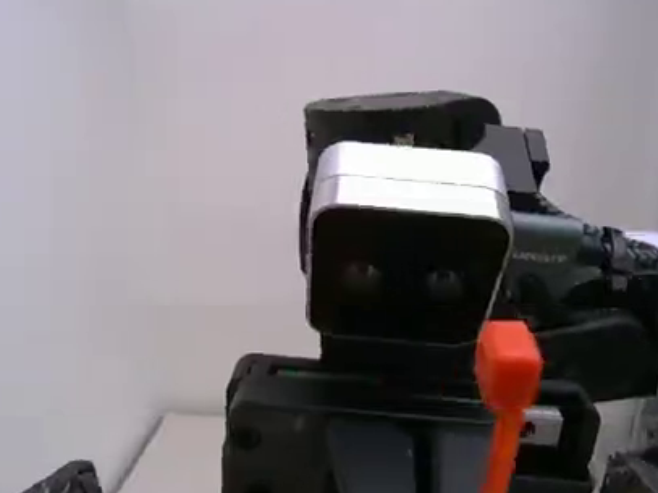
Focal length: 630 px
Operator: How far away from the viewer does pixel (x=466, y=170) sit?
Robot: Approx. 0.133 m.
Operator: Is pixel (x=459, y=406) nearer the camera than pixel (x=458, y=117), or is it the reverse?
Robot: Pixel (x=459, y=406).
Operator: Camera-wise, pixel (x=611, y=52) or pixel (x=189, y=335), which is closer?
Robot: Pixel (x=611, y=52).
Operator: What's the distance from my viewpoint to pixel (x=63, y=286)?
Robot: Approx. 0.763 m.
Operator: Where along the depth axis is pixel (x=343, y=416), counting from the camera?
Robot: Approx. 0.155 m.
